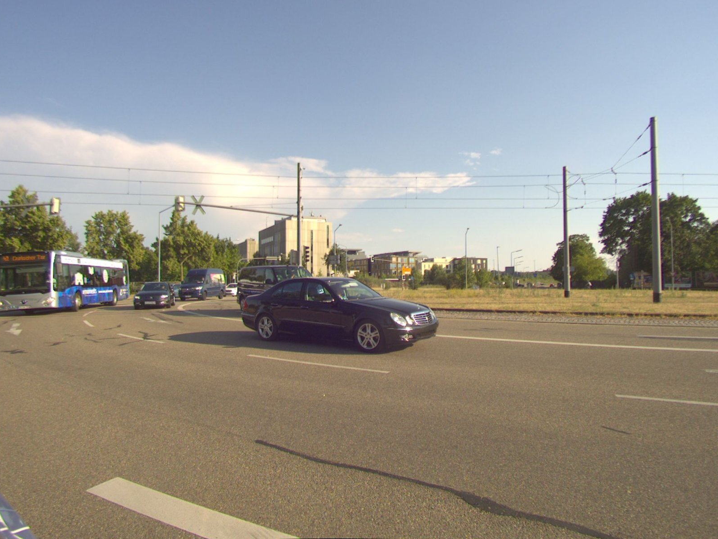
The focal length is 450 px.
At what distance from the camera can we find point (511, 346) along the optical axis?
9.60 metres

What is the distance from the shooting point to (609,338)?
35.3ft

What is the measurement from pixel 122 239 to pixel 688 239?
3345 inches

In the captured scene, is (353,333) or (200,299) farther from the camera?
(200,299)

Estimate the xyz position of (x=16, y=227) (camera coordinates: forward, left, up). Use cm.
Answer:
(3394, 2692, 321)

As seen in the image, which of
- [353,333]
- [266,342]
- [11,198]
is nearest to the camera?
[353,333]

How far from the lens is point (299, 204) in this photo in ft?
78.5

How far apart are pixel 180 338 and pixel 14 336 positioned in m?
5.67

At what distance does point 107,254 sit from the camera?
4399cm

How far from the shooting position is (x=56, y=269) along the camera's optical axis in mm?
21152

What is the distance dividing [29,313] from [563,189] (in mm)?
31970

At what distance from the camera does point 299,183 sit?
28.8 metres

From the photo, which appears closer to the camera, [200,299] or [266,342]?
[266,342]

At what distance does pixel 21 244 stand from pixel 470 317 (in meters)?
37.5

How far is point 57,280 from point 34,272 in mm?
1159

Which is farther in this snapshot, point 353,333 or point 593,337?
point 593,337

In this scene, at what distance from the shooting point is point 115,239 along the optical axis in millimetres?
46162

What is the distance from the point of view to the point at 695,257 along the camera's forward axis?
62.4 meters

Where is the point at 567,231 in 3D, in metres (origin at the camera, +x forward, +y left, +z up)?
(30.72, -13.94, 2.46)

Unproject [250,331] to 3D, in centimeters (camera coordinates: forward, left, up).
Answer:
(1045, 256, -142)

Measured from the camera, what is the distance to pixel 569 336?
444 inches

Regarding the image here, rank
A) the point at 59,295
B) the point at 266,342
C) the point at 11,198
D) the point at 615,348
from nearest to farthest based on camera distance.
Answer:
the point at 615,348
the point at 266,342
the point at 59,295
the point at 11,198

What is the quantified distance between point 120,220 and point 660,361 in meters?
49.5
